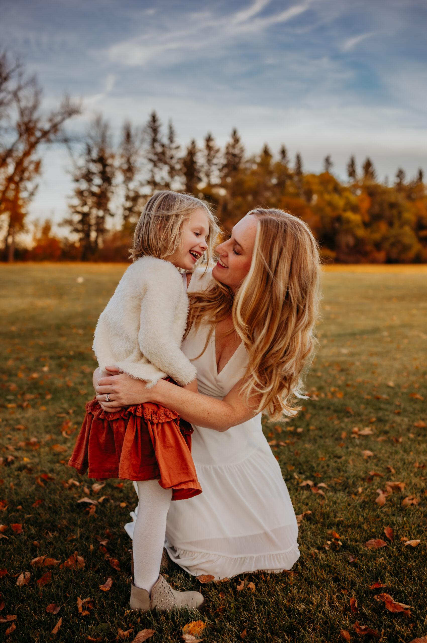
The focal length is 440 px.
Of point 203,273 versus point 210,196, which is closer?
point 203,273

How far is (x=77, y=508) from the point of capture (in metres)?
3.56

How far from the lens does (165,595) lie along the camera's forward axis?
229cm

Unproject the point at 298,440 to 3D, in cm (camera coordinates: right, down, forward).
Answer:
(95, 134, 498)

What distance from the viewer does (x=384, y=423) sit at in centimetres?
554

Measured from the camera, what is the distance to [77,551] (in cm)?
298

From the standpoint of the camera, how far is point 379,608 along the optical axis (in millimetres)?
2418

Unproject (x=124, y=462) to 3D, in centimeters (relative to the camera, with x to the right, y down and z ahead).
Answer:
(-41, 66, 206)

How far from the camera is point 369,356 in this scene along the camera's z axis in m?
9.47

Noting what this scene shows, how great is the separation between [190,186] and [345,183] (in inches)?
657

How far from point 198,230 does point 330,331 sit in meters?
10.9

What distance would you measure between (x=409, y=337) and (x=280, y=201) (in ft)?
111

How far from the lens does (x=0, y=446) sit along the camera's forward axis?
475 centimetres

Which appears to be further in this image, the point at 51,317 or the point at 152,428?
the point at 51,317

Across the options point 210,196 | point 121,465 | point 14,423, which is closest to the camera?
point 121,465

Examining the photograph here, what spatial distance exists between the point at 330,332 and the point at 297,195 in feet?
114

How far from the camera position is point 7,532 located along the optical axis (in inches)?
126

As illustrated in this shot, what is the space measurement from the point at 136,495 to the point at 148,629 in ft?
5.24

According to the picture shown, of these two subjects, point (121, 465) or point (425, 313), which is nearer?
point (121, 465)

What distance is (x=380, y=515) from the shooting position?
134 inches

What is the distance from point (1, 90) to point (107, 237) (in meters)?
22.6

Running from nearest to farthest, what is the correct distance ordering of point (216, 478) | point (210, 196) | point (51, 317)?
point (216, 478), point (51, 317), point (210, 196)

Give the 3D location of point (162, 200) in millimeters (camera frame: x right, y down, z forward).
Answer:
(-273, -649, 2379)
